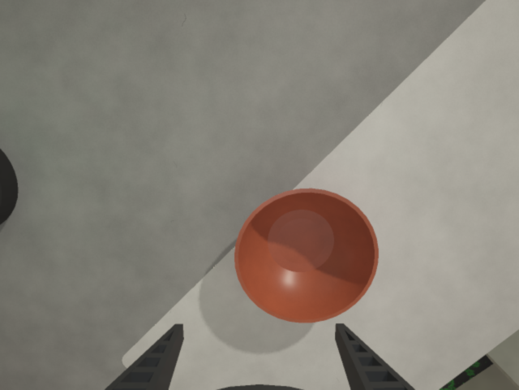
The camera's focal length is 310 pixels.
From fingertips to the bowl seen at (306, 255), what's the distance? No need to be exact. The Euclidean distance from the gripper fingertips to the bowl seen at (306, 255) is 13 cm.
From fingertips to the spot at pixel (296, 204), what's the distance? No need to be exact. The Euclidean distance from the gripper fingertips to the spot at pixel (296, 204) is 12 cm.
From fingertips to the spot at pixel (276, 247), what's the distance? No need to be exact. The Euclidean distance from the gripper fingertips to the spot at pixel (276, 247) is 12 cm.
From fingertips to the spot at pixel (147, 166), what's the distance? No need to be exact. The Euclidean distance from the gripper fingertips to the spot at pixel (147, 166) is 17 cm.
